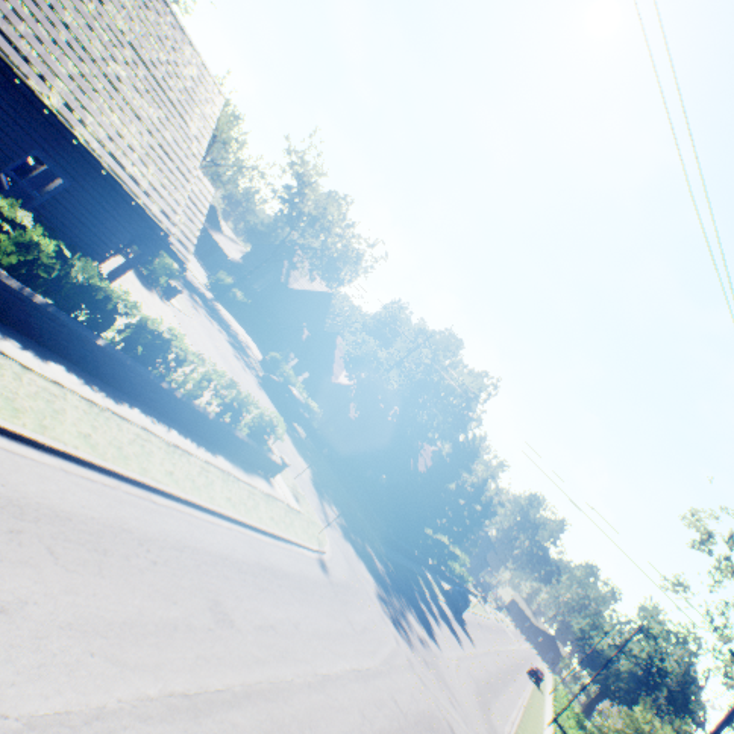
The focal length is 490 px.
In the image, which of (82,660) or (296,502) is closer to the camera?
(82,660)

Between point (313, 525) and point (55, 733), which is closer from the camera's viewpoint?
point (55, 733)

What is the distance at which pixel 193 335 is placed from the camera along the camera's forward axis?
27.3 m

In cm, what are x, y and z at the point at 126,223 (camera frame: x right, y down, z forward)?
(-657, -402, 1379)

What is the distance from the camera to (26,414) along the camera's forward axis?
9.17 metres

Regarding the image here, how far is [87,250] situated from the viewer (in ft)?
45.1

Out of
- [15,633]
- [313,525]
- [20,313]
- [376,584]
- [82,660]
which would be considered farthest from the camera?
[376,584]

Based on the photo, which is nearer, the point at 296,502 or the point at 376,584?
the point at 296,502

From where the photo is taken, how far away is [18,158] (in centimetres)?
1154

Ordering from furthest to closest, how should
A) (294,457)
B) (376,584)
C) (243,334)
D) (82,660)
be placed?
1. (243,334)
2. (294,457)
3. (376,584)
4. (82,660)

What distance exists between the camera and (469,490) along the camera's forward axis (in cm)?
4417

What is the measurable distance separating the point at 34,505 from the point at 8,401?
2127 mm

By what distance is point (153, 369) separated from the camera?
14.4 meters

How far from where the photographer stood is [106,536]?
29.5 ft

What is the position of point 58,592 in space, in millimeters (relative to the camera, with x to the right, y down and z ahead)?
(-4090, 2977, 7250)

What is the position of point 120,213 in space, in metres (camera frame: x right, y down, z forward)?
(-6.60, -4.23, 13.52)

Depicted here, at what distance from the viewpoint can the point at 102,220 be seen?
13411 millimetres

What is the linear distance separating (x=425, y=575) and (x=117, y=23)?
40892mm

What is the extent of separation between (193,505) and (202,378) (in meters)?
4.42

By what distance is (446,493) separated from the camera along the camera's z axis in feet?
121

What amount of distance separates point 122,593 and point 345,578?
42.6ft

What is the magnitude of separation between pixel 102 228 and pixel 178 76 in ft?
18.8

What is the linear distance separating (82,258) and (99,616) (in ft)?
26.3
